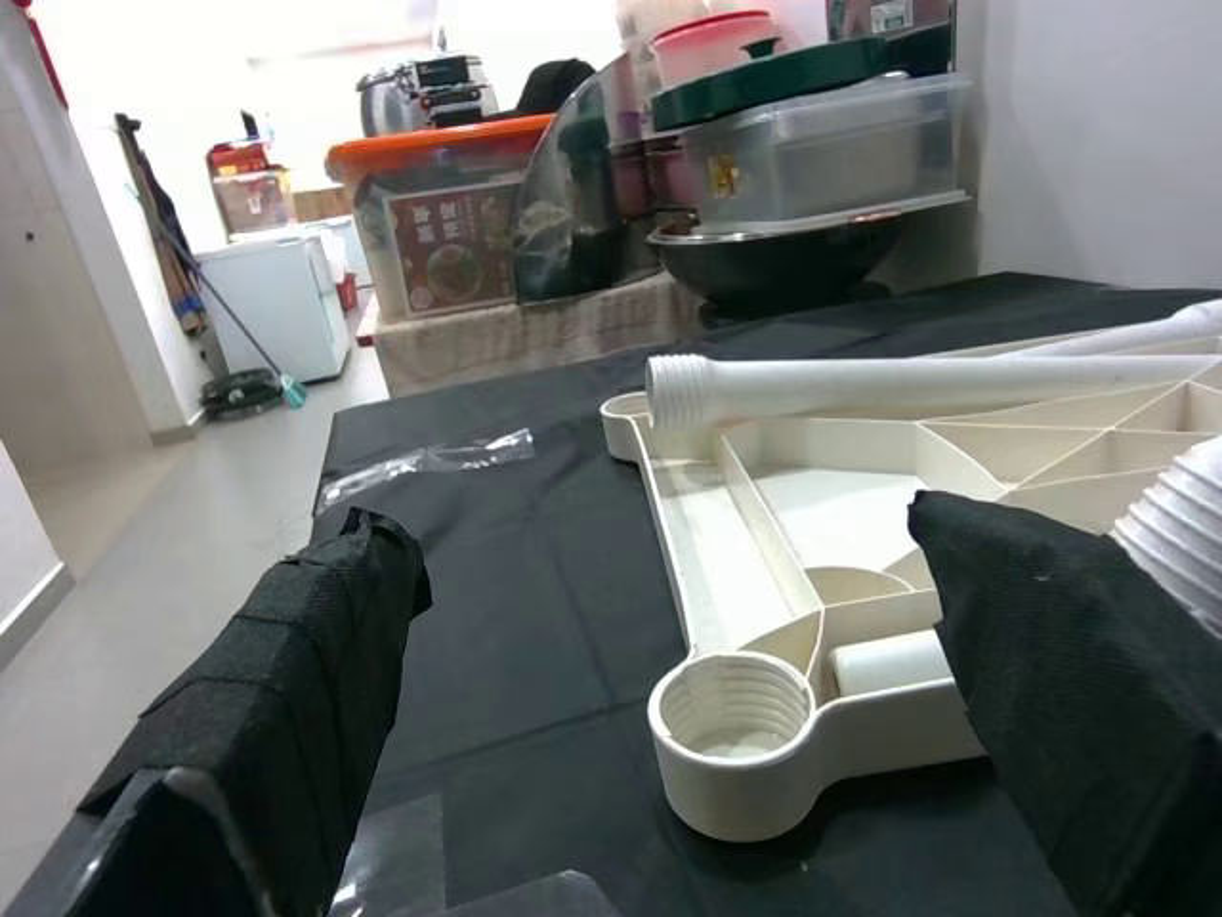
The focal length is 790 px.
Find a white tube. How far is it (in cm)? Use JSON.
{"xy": [694, 390], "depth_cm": 47.5}
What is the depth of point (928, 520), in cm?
10.7
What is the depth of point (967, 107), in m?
0.93
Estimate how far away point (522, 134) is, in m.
1.19
